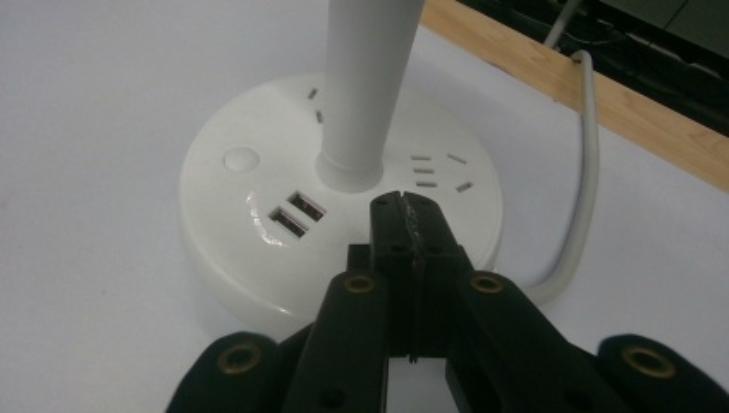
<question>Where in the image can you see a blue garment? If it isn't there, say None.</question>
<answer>None</answer>
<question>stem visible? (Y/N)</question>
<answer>Y</answer>
